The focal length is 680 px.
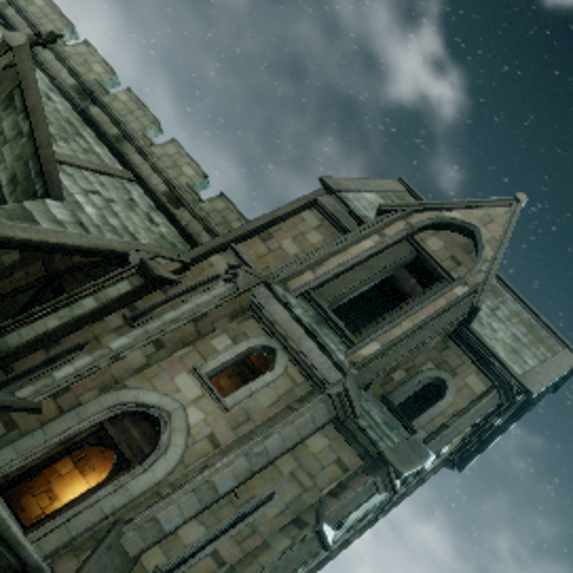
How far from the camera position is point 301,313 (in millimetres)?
18034

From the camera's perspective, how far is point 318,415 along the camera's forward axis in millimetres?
16403

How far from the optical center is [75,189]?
72.2 feet

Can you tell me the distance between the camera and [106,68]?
28.3 m

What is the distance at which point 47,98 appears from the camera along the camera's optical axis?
2632 centimetres

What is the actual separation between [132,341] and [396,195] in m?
12.9

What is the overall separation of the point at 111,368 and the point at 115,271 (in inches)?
182

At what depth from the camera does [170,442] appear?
52.1 feet

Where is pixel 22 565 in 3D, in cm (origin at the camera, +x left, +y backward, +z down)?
(427, -1146, 466)

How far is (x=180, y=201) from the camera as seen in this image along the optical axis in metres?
24.9

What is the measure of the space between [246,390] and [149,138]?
1297cm

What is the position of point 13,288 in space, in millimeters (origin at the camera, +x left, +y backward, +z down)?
(7053, -19322, 211)

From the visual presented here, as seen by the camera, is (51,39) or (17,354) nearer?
(51,39)

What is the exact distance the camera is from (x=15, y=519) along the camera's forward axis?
14.7 meters

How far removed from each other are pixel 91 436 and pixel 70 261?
19.4 feet

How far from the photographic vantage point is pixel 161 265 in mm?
20616

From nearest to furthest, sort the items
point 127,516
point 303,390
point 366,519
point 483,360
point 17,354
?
point 127,516 < point 303,390 < point 17,354 < point 483,360 < point 366,519

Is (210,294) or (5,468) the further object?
(210,294)

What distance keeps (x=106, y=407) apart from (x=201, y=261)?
634 centimetres

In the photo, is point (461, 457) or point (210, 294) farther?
point (461, 457)

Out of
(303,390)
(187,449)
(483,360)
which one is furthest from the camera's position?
(483,360)

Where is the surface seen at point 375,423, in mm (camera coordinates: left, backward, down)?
(-2415, -17528, 3712)

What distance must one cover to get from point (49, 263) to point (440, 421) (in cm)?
1157
